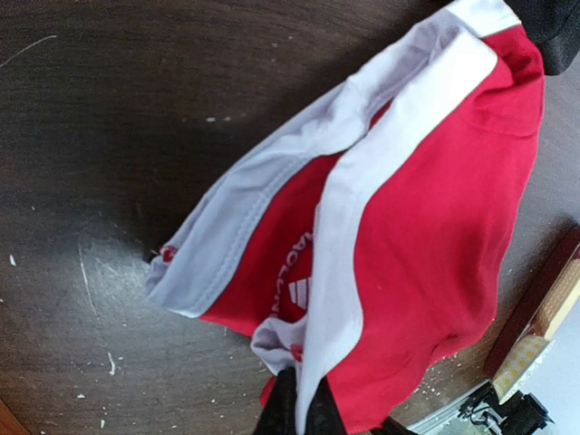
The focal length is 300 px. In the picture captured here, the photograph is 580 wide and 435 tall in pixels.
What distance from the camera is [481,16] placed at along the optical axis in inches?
3.77

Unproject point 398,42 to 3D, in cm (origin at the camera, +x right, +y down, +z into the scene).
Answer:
(3.8, -7.0, 9.8)

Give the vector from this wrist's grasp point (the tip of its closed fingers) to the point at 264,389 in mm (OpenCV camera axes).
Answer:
(-21, 42, 64)

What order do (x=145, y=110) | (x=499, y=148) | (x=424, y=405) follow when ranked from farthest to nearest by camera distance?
(x=424, y=405), (x=499, y=148), (x=145, y=110)

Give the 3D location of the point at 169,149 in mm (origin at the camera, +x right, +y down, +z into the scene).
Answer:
(-41, -24, 88)

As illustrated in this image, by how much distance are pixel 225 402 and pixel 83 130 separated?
0.15 m

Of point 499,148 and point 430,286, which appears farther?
point 430,286

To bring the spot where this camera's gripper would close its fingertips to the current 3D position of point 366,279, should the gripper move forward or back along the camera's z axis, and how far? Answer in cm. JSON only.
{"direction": "forward", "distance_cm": 3.5}

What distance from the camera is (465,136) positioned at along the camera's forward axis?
117 mm

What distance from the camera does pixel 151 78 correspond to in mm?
76

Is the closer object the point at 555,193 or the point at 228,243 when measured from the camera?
the point at 228,243

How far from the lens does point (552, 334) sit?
1.081 ft

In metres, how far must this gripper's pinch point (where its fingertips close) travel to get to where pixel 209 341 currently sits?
0.05

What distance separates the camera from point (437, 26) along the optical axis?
0.318 feet

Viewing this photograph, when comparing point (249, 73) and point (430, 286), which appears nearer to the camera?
point (249, 73)

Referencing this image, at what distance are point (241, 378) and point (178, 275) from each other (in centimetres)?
8.1

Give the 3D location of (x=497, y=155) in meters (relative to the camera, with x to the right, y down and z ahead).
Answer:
(0.099, -0.035, 0.127)

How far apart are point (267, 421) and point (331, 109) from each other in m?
0.09

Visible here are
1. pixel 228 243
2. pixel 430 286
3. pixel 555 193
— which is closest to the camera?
pixel 228 243

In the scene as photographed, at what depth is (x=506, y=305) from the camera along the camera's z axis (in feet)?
0.91

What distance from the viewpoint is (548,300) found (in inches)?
12.89

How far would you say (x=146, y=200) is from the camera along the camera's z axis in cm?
9.1

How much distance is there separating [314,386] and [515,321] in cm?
34.6

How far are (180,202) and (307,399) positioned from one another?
0.07 metres

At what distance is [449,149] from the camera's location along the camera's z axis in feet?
0.39

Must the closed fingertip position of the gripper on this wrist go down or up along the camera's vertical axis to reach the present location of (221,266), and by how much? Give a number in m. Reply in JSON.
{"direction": "up", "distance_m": 0.038}

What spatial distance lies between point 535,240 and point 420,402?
8.58 inches
